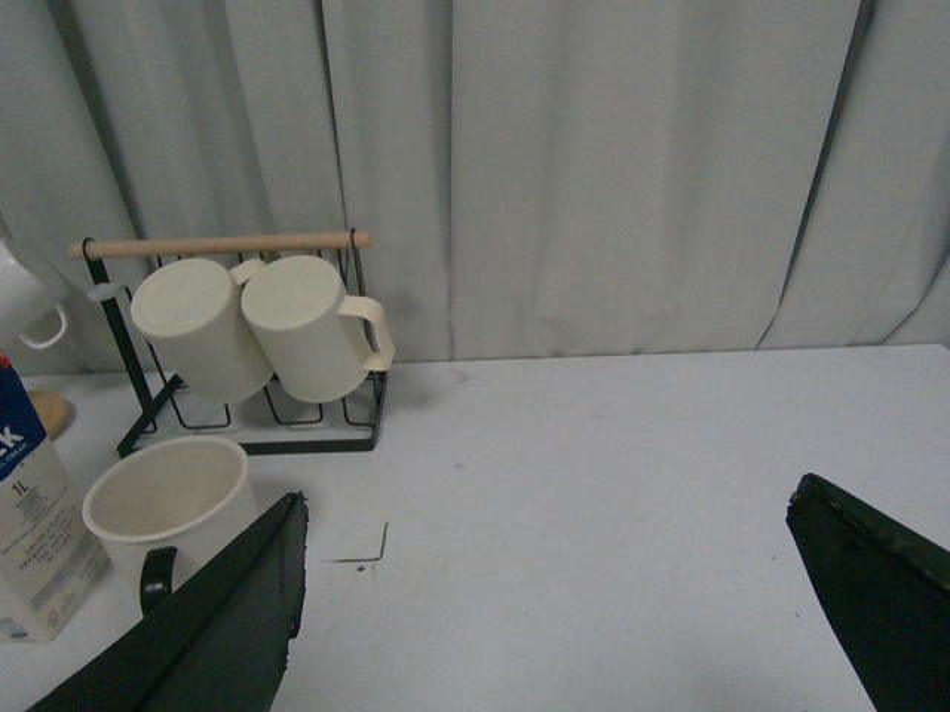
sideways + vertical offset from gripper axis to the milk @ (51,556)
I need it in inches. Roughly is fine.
left: 11 in; down: 9 in
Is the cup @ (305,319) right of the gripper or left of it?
left
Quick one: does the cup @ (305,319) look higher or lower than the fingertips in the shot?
higher
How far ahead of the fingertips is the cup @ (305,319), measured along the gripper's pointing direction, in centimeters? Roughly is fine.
roughly 30 cm
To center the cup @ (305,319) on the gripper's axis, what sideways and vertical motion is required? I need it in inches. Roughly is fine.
left: 5 in; down: 4 in
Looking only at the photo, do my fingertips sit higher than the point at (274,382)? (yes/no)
no
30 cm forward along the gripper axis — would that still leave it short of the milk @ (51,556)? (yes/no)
no
